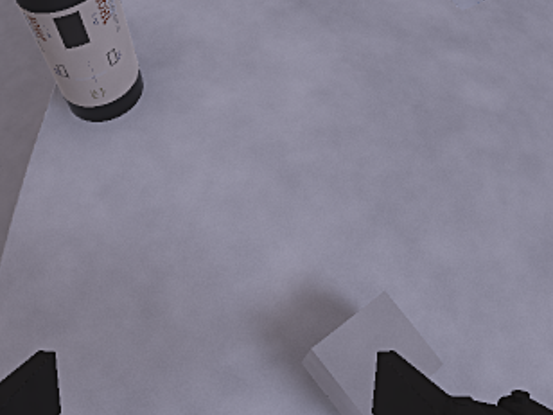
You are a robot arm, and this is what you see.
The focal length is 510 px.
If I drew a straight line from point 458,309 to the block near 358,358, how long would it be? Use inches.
about 3.0 inches

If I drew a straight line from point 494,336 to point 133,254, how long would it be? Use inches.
about 7.2 inches

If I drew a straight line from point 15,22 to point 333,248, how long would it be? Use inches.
about 65.5 inches

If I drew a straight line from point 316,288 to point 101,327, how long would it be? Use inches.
about 4.0 inches

